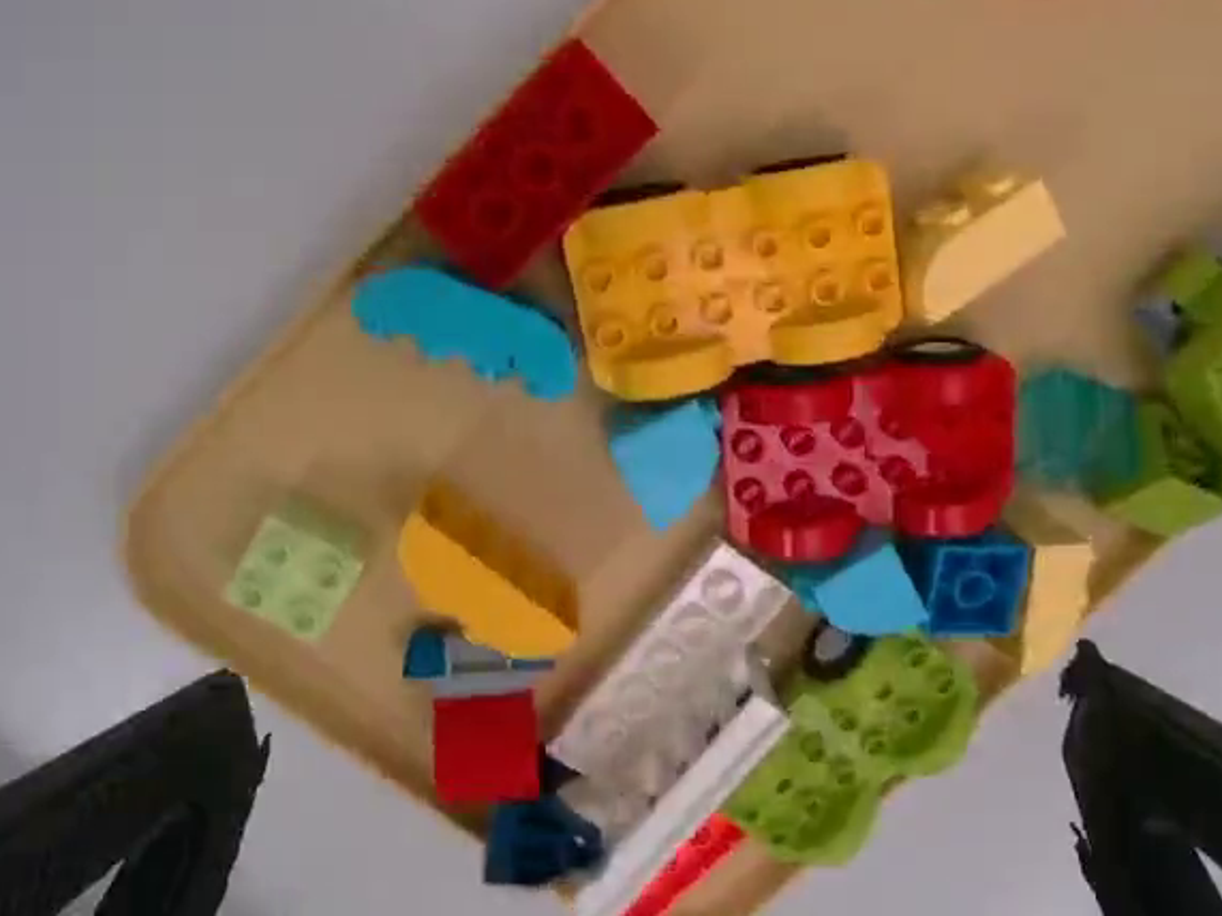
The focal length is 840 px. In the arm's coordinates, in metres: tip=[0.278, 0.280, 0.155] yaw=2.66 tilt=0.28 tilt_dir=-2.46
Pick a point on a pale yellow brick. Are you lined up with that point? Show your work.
Pale yellow brick: pixel (985, 249)
Spot straight below the gripper: (599, 407)
Offset right in the image: about 0.111 m
Offset up in the image: about 0.051 m
Image right, in the arm's axes = (cos(yaw), sin(yaw)) = (cos(2.66), sin(2.66)) = (-0.886, 0.463)
Image up, in the arm's axes = (-sin(yaw), cos(yaw)) = (-0.463, -0.886)
Move = offset right * image right + offset up * image up = 0.111 * (-0.886, 0.463) + 0.051 * (-0.463, -0.886) = (-0.122, 0.006) m
Target = tip + move = (0.278, 0.280) + (-0.122, 0.006) = (0.156, 0.286) m
Length of the move = sqrt((-0.122)^2 + 0.006^2) = 0.122 m
Lined up (within 0.02 m)? 0.122 >= 0.02, so no
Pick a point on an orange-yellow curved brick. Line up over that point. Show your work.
Orange-yellow curved brick: pixel (482, 578)
Spot straight below the gripper: (599, 407)
Offset right in the image: about -0.037 m
Offset up in the image: about -0.044 m
Image right, in the arm's axes = (cos(yaw), sin(yaw)) = (cos(2.66), sin(2.66)) = (-0.886, 0.463)
Image up, in the arm's axes = (-sin(yaw), cos(yaw)) = (-0.463, -0.886)
Move = offset right * image right + offset up * image up = -0.037 * (-0.886, 0.463) + (-0.044) * (-0.463, -0.886) = (0.053, 0.022) m
Target = tip + move = (0.278, 0.280) + (0.053, 0.022) = (0.331, 0.302) m
Length of the move = sqrt(0.053^2 + 0.022^2) = 0.057 m
Lined up to begin with (within 0.02 m)? 0.057 >= 0.02, so no
